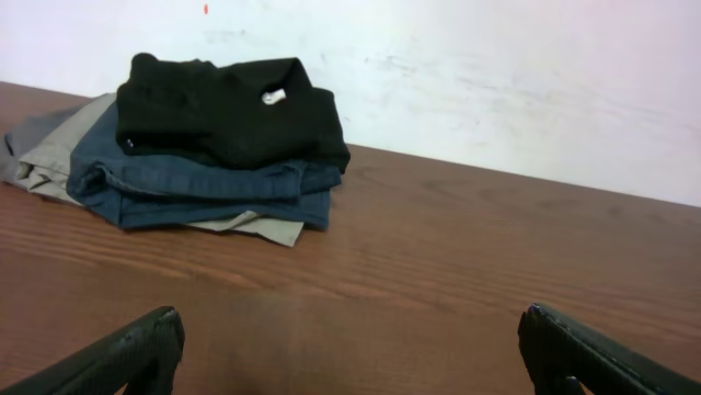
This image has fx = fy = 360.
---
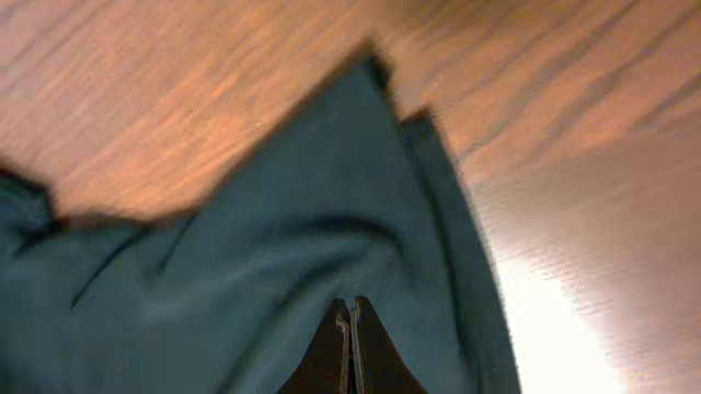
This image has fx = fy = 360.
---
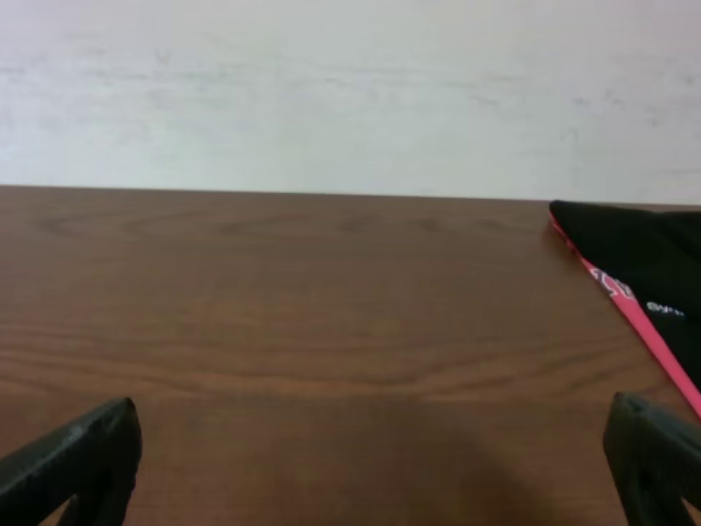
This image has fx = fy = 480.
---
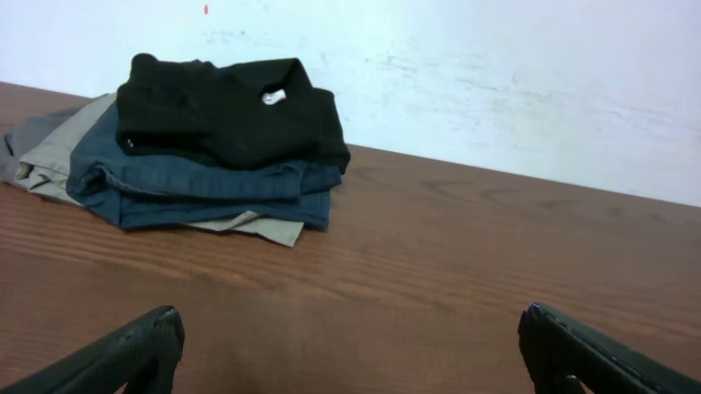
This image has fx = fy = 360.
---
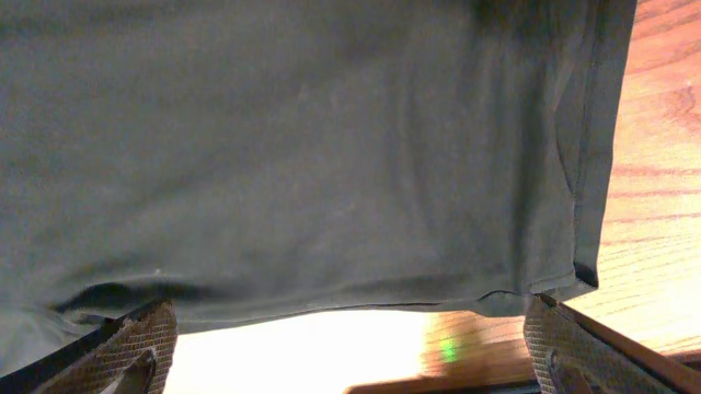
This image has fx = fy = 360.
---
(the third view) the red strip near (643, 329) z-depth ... 38.5 cm
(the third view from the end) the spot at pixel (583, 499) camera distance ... 26.1 cm
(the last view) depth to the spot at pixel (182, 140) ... 22.7 cm
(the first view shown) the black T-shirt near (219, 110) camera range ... 36.2 cm
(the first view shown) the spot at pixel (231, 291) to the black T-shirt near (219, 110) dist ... 18.2 cm
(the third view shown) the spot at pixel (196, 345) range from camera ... 36.6 cm
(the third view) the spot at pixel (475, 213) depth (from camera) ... 57.6 cm
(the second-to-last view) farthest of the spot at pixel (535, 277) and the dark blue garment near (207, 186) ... the spot at pixel (535, 277)
